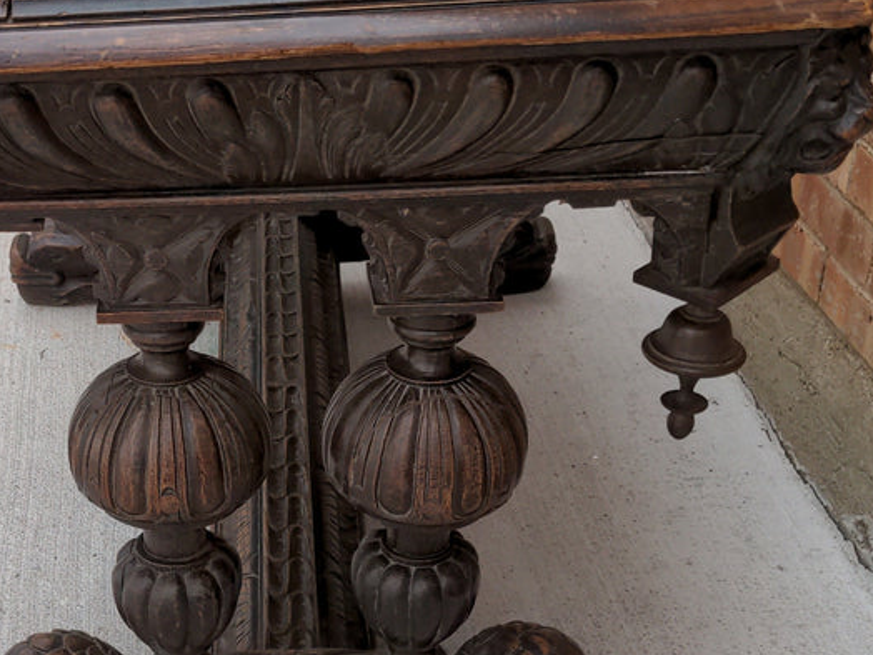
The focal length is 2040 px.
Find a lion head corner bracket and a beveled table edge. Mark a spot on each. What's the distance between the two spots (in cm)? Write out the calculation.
Lion head corner bracket: pixel (747, 219), depth ≈ 141.6 cm
Beveled table edge: pixel (325, 32), depth ≈ 129.8 cm
Gap across the image ≈ 31.3 cm
Depth gap = 141.6 - 129.8 = 11.8 cm
Total distance = √(gap across the image² + depth gap²) = √(31.3² + 11.8²) = 33.5 cm
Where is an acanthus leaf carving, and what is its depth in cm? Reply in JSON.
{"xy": [327, 125], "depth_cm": 134.5}
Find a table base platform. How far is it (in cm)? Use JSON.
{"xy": [292, 642], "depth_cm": 175.7}
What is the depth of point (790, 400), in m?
2.177
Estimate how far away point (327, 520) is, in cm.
188.2
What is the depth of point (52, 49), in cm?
129.7
